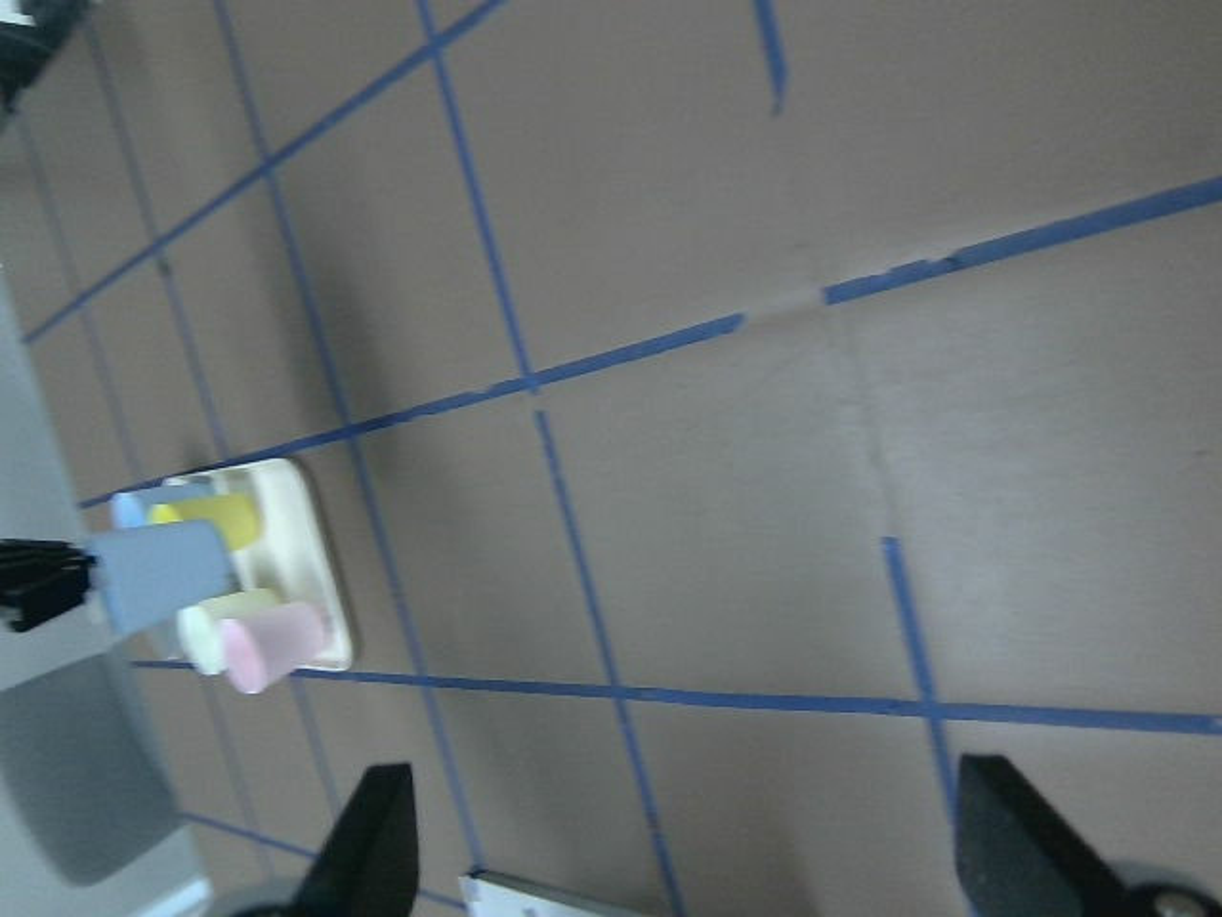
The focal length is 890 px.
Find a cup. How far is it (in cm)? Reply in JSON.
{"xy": [270, 640], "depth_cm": 85.3}
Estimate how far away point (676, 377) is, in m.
0.558
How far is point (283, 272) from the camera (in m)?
0.799
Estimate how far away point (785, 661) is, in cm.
55.9
